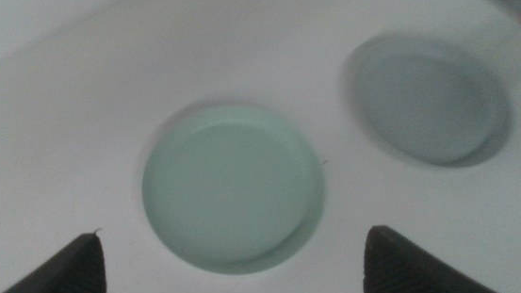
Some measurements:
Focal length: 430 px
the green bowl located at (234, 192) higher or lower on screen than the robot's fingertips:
higher
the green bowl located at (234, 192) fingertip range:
13.0 inches
